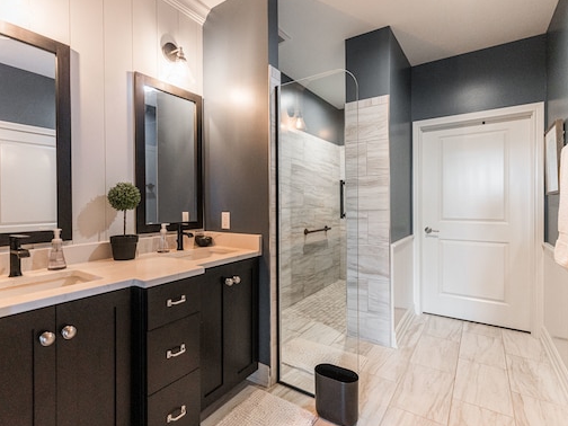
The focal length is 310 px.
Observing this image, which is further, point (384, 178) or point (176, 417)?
point (384, 178)

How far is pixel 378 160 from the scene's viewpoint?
2679 mm

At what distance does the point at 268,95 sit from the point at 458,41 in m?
2.07

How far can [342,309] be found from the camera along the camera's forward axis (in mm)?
2562

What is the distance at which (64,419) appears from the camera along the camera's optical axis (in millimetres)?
1100

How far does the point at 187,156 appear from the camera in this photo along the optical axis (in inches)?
87.6

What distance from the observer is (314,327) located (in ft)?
7.99

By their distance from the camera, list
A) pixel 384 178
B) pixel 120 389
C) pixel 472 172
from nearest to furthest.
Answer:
pixel 120 389 → pixel 384 178 → pixel 472 172

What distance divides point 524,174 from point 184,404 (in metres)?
3.38

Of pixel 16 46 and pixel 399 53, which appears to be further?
pixel 399 53

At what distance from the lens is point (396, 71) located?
9.33ft

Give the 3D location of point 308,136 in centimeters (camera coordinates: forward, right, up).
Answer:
(262, 20, 66)

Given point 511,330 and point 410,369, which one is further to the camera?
point 511,330

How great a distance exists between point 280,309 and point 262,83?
1.54m

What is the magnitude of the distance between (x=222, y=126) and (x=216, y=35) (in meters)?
0.70

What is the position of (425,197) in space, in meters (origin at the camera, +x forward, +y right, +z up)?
(3.41, 1.53, 0.17)

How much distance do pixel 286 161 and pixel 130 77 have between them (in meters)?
1.15

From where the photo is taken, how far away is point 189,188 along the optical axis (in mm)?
2248

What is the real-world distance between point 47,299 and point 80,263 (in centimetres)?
64

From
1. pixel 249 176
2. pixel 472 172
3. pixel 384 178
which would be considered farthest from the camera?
pixel 472 172

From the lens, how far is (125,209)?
172cm

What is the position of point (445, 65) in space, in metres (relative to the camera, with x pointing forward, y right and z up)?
(3.22, 1.66, 1.52)

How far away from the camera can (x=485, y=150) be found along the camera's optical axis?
10.3 feet
